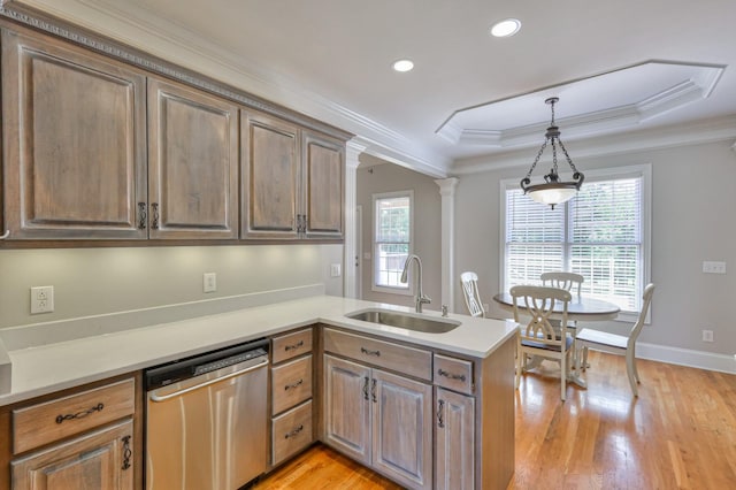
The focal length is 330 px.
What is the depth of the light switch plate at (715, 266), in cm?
360.4
